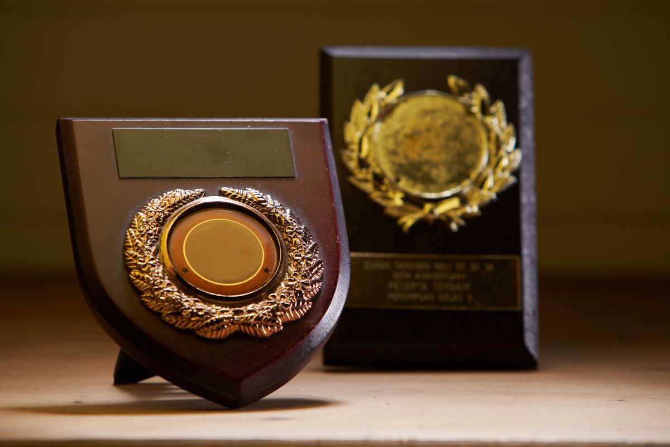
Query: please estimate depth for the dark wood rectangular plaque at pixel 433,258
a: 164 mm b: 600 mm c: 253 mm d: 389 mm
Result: b: 600 mm
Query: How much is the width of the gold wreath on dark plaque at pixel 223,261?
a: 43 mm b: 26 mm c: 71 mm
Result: c: 71 mm
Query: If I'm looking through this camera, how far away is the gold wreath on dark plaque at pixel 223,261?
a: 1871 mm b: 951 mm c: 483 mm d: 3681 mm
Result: c: 483 mm
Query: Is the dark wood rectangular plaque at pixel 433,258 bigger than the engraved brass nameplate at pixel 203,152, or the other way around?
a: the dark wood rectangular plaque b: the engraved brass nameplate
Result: a: the dark wood rectangular plaque
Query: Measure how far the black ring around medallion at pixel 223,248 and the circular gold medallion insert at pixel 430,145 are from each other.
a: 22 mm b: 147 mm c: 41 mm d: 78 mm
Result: b: 147 mm
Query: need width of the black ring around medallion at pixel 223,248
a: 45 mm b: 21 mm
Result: a: 45 mm
